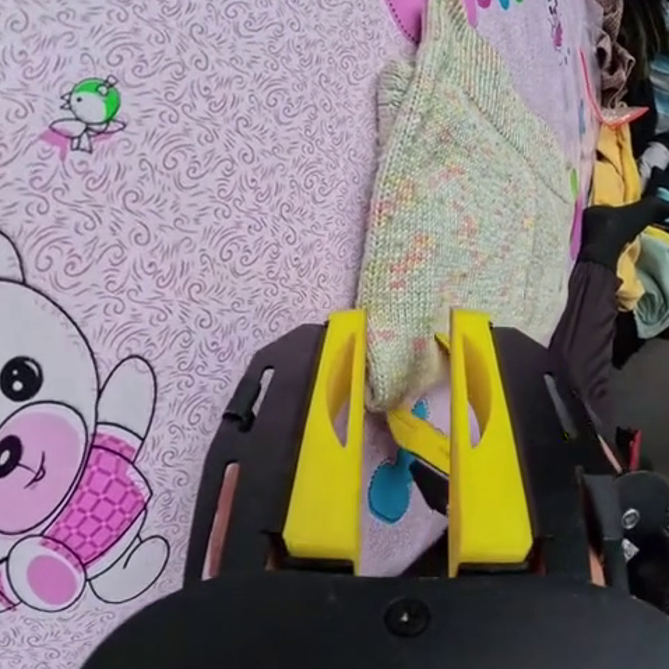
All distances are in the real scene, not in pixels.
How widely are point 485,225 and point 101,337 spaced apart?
0.226 meters

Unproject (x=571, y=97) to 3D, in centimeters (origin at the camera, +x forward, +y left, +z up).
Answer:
(50.0, -38.2, 39.8)

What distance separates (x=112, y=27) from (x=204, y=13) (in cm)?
3.6

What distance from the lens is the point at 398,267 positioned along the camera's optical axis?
0.196m

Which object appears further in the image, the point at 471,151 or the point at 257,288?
the point at 471,151

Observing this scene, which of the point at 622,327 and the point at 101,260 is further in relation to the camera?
the point at 622,327

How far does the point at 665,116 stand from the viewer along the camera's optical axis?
0.865 meters

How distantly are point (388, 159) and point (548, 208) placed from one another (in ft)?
0.856

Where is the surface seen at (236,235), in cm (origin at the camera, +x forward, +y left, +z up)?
(14.8, 3.8, 3.8)

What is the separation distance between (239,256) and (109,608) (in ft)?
0.514

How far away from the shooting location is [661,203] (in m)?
0.616

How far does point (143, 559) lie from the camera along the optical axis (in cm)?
14.0

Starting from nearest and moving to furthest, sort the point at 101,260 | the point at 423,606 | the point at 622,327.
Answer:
the point at 423,606
the point at 101,260
the point at 622,327

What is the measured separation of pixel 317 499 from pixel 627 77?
3.427 feet

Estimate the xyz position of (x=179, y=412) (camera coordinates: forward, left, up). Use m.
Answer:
(0.145, 0.060, -0.030)

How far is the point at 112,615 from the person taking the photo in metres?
0.129

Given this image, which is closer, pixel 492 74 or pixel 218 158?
pixel 218 158

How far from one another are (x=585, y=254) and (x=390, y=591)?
0.799 meters

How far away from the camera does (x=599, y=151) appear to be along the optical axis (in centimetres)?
73.7

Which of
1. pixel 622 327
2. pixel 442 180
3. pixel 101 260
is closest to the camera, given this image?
pixel 101 260

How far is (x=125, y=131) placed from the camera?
107 mm

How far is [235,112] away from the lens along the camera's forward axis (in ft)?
0.436

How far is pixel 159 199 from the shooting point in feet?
0.401
